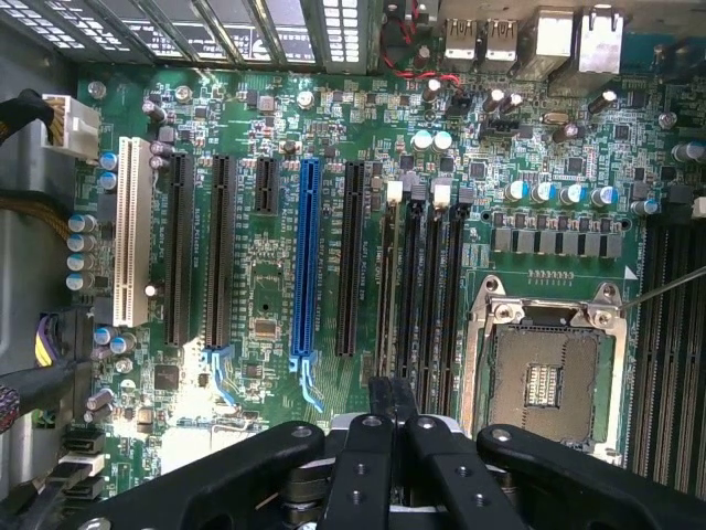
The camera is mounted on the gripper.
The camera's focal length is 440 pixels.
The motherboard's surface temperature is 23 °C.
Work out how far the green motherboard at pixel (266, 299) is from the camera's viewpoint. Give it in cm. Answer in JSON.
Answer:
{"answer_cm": 20.7}
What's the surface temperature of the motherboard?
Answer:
The motherboard's surface temperature is 23 °C.
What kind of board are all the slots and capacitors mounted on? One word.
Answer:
Motherboard
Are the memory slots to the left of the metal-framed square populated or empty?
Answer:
The memory slots are empty.
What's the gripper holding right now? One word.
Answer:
Nothing
